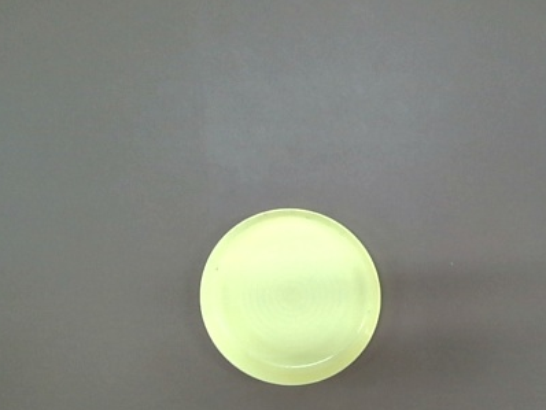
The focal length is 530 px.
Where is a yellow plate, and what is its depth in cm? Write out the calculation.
Position in the image: (288, 292)
Endpoints: (200, 296), (379, 296)
Apparent size = 379 − 200 = 179 px
Real size ≈ 18.6 cm
Distance from the camera = focal length × real size / apparent size = 530 × 18.6 / 179 = 55.1 cm
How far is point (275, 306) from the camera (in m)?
0.562
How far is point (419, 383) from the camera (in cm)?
57.7
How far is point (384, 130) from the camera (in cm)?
54.0
